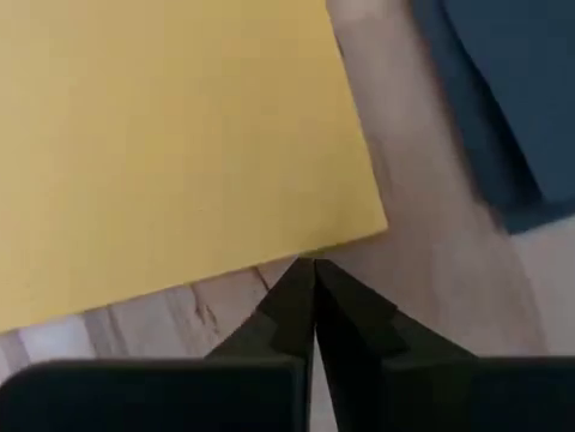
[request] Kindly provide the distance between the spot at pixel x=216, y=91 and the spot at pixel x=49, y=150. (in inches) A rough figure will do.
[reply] About 2 in apart.
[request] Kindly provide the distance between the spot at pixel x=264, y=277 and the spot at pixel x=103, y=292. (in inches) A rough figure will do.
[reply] About 2 in apart.
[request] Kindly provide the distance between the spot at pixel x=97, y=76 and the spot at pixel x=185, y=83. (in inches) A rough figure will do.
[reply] About 1 in apart.
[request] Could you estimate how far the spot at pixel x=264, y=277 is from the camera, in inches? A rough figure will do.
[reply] I'd estimate 5 in.
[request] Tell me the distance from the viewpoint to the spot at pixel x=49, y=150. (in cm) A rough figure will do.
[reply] 12 cm.
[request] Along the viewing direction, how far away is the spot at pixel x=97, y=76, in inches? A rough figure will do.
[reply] Around 5 in.
